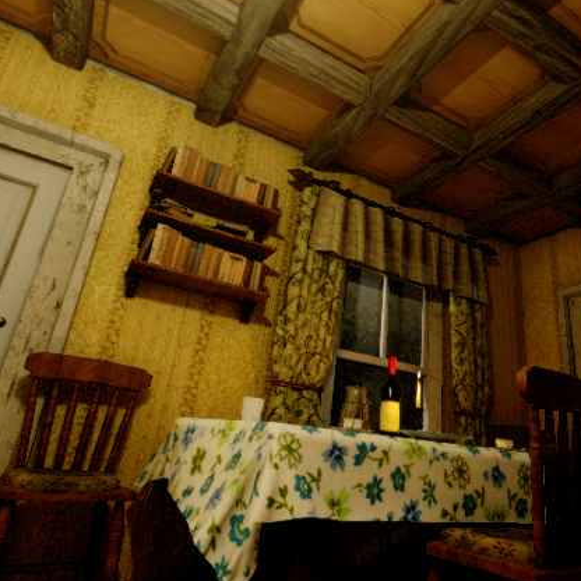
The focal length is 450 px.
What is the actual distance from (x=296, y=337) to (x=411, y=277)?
42.5 inches

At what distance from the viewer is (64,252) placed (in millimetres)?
2549

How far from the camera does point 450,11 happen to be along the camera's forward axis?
2.02 m

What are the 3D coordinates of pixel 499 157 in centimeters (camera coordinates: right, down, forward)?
(150, -96, 303)

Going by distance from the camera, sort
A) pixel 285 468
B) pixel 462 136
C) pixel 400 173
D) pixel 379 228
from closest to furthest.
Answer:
pixel 285 468 → pixel 462 136 → pixel 379 228 → pixel 400 173

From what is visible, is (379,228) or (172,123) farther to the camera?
(379,228)

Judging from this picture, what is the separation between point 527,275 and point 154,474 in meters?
3.74

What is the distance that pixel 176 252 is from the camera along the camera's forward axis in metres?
2.56

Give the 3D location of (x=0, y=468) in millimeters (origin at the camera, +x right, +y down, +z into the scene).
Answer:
(-1315, 814, 2227)

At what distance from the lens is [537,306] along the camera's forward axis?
13.1ft

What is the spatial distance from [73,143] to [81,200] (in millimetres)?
337

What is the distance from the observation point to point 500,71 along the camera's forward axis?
7.96 ft

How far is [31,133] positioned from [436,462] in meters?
2.67

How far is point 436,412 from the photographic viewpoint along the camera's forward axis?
3353mm

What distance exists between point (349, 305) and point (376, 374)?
0.55 m

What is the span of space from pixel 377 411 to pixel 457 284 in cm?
122

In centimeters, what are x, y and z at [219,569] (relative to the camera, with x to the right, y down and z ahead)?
(-17, 71, 120)

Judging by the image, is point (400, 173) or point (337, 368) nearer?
point (337, 368)

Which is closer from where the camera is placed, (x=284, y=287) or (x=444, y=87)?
(x=444, y=87)

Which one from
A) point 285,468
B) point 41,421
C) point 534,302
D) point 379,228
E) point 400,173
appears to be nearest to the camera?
point 285,468

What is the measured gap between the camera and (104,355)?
2.51 m

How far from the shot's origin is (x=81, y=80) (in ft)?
9.22

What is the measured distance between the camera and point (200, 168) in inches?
108
